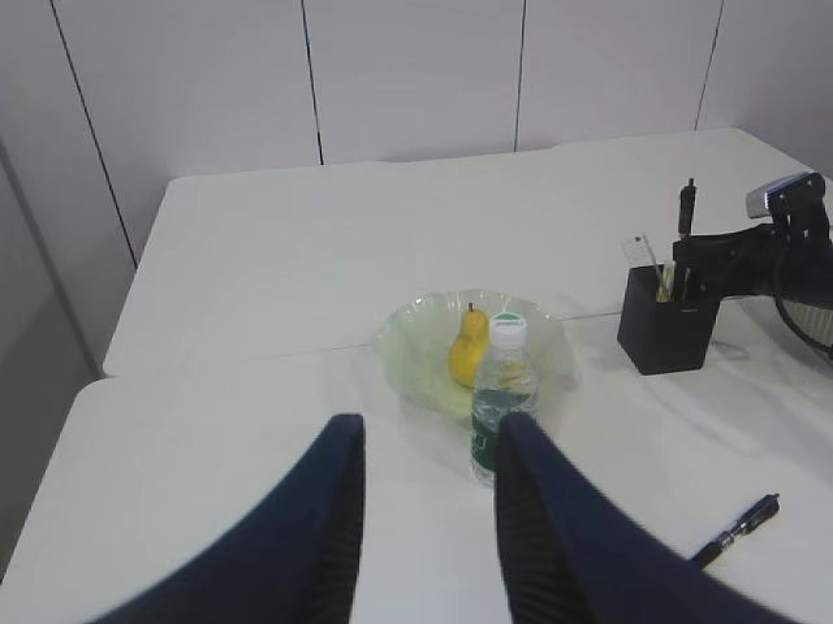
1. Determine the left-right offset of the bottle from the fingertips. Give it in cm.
That's 6.9 cm to the right.
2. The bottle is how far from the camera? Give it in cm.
It's 54.5 cm away.
